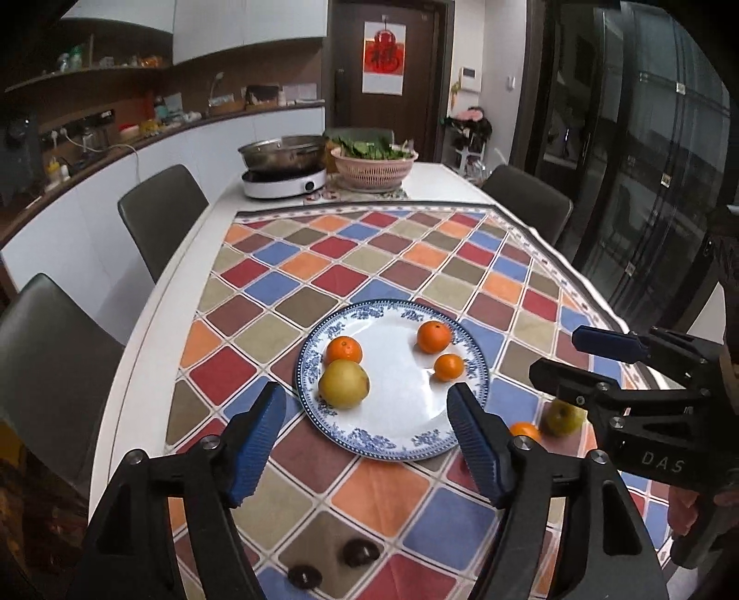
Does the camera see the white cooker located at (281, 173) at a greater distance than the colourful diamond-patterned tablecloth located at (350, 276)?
Yes.
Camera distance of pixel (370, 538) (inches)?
I'd say 7.4 in.
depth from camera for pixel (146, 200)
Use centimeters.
Close to 57.4 cm.
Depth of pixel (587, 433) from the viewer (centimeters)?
25.0 cm or so.
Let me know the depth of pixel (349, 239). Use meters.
It's roughly 0.543 m from the lens.
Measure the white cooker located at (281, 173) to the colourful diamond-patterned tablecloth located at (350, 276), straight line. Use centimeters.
Roughly 43.3 cm.
